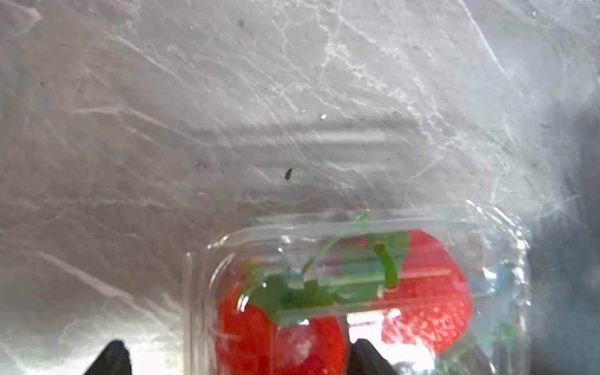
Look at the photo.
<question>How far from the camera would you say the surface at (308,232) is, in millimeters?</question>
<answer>Maybe 148 mm.</answer>
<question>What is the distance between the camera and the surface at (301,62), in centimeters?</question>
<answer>The camera is 13.9 cm from the surface at (301,62).</answer>
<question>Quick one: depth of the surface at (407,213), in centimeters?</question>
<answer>The camera is 16.7 cm from the surface at (407,213).</answer>
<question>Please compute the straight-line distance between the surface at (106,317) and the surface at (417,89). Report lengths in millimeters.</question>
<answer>The distance is about 139 mm.</answer>
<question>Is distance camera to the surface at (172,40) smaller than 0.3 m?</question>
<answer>yes</answer>
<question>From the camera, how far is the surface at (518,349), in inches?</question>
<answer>Its depth is about 7.9 in.</answer>
